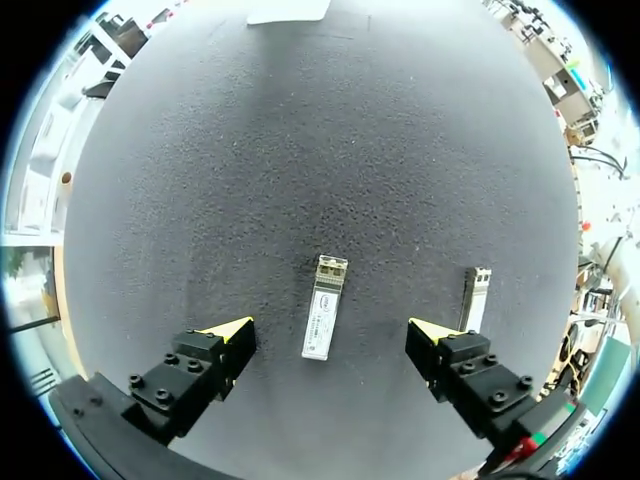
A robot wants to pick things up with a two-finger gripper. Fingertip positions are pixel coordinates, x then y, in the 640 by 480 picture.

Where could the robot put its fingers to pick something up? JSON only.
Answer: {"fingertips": [[288, 303], [356, 315]]}

